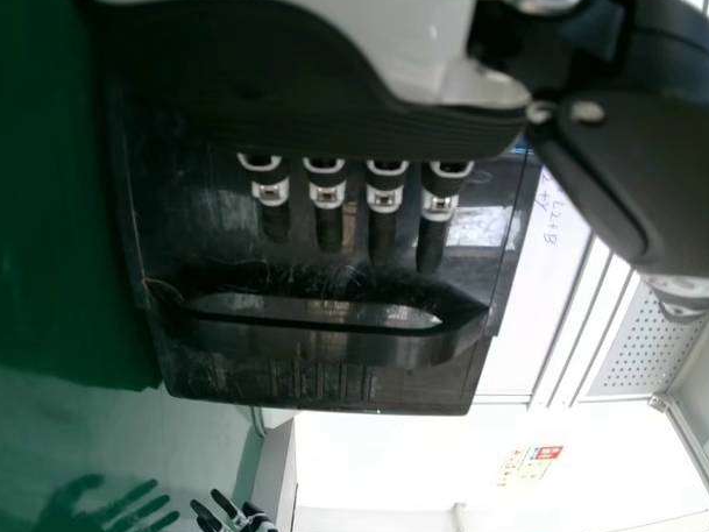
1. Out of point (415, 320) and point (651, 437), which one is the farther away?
point (651, 437)
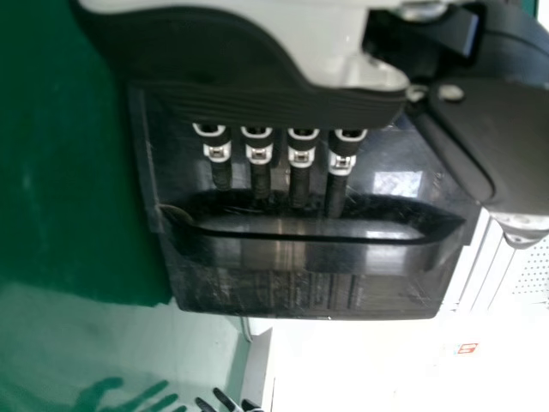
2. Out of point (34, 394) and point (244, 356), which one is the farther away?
point (244, 356)
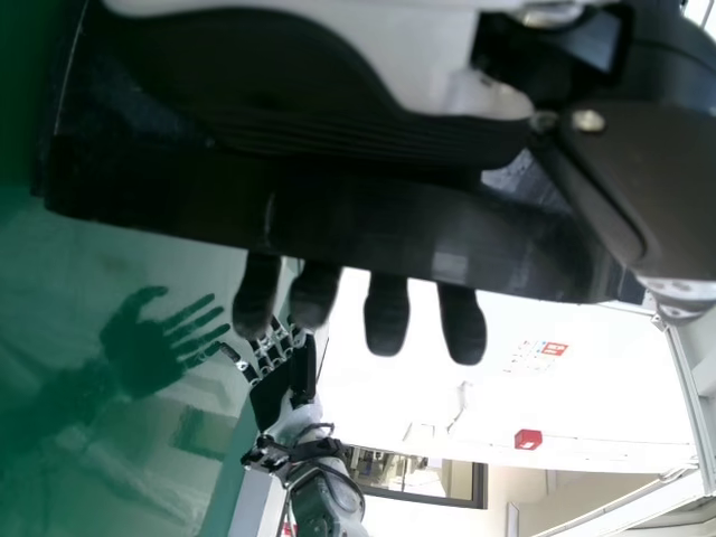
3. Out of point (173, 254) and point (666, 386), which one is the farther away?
point (666, 386)
